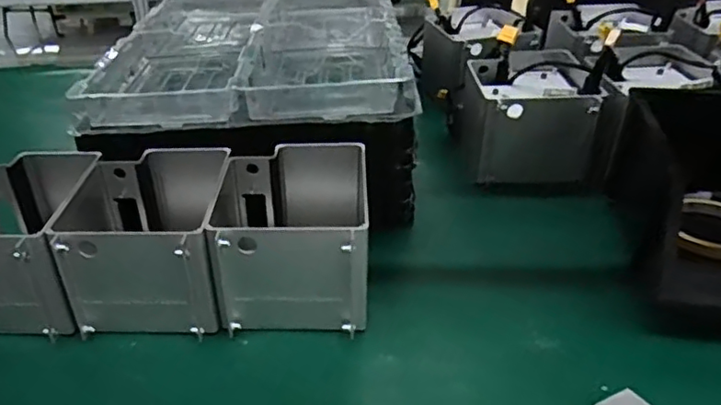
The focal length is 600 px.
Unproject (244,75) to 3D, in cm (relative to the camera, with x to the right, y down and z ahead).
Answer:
(-12.4, -13.5, 63.7)

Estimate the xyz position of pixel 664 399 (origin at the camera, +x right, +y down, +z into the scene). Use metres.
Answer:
(0.222, 0.145, 0.462)

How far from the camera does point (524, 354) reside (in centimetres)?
48.5

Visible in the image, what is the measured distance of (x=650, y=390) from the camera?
46.9 cm

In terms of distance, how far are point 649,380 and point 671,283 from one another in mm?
77

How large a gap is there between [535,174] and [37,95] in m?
1.274

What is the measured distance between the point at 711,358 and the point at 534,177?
285mm

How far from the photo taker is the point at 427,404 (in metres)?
0.447

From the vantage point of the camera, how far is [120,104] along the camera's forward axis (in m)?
0.664

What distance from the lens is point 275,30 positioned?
837mm

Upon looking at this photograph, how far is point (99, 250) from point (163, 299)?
0.067 m

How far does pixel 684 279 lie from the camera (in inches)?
19.30

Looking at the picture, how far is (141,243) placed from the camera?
18.41 inches

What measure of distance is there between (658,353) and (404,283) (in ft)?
0.690

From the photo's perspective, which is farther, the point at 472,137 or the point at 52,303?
the point at 472,137

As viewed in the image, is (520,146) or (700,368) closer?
(700,368)

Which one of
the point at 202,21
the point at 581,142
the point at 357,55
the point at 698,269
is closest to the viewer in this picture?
the point at 698,269

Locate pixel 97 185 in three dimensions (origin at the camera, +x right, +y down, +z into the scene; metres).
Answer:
(-0.258, -0.017, 0.566)

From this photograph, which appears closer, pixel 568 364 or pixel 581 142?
pixel 568 364

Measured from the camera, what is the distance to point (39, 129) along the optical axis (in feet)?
4.916

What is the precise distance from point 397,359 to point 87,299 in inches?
10.49

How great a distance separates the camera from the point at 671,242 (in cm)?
49.4

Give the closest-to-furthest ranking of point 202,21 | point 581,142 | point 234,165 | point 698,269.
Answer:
point 698,269 < point 234,165 < point 581,142 < point 202,21
